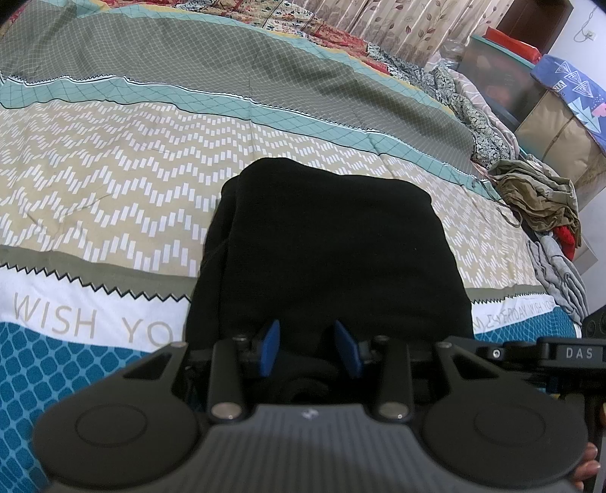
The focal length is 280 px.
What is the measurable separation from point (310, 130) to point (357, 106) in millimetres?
226

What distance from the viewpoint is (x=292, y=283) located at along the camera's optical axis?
0.15m

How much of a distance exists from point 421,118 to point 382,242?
62.1 centimetres

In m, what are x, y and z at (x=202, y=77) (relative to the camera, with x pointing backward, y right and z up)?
(-0.400, -0.191, 0.324)

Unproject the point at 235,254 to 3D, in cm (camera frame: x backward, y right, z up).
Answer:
(-15.2, -4.1, 0.3)

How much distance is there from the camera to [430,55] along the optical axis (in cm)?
107.8

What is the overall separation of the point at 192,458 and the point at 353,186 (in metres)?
0.19

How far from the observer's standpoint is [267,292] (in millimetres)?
146

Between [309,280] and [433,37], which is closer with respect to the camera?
[309,280]

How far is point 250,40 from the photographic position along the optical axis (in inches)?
17.22

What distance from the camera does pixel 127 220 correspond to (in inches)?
6.98

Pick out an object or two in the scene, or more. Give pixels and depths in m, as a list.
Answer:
- patterned bedspread (113, 182): 0.189 m

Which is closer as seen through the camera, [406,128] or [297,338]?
[297,338]

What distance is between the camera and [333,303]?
153 millimetres

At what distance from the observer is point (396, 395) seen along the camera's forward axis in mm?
64

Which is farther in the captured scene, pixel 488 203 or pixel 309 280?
pixel 488 203

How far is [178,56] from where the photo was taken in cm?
39.1

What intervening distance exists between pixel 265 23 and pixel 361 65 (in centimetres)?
30.0
